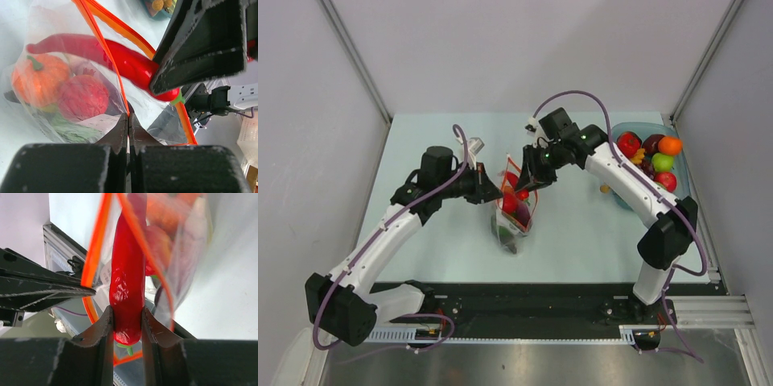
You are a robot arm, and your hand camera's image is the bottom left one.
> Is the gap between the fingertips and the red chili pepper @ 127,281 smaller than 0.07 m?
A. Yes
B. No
A
